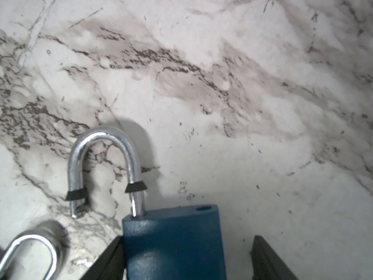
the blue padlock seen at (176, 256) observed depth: 0.08 m
